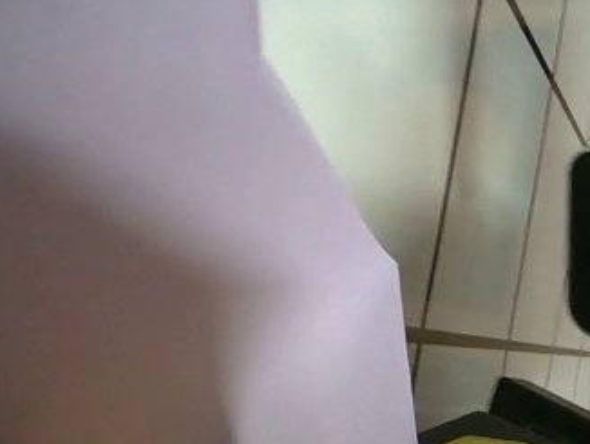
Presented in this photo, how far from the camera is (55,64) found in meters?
0.07

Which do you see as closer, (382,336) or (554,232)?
(382,336)

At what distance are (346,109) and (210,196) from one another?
4.5 centimetres

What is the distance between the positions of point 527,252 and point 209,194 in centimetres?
21.0

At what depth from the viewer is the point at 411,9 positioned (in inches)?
5.99

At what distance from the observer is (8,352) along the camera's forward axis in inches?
2.73

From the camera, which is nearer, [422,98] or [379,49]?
[379,49]

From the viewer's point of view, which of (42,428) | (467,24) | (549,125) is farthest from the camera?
(549,125)

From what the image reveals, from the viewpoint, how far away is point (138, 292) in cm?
8.5

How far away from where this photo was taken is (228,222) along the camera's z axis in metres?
0.10

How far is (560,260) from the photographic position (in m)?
0.34

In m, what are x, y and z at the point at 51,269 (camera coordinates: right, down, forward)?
(-0.026, 0.005, 0.073)

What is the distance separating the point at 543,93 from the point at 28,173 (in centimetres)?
23.4

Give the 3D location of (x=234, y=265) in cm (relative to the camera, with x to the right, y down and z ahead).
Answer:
(-0.9, 0.6, 10.1)

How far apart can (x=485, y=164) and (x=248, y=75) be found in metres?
0.13

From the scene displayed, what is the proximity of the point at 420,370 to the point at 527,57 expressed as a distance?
116 mm

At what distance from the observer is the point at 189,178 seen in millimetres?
91

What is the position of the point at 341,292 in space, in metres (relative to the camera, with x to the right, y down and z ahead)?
(0.008, 0.013, 0.130)

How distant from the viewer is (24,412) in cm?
7.2

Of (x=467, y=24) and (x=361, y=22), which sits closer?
(x=361, y=22)

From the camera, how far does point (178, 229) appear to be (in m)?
0.09

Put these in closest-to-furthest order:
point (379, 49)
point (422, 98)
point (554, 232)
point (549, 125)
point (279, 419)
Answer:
point (279, 419)
point (379, 49)
point (422, 98)
point (549, 125)
point (554, 232)
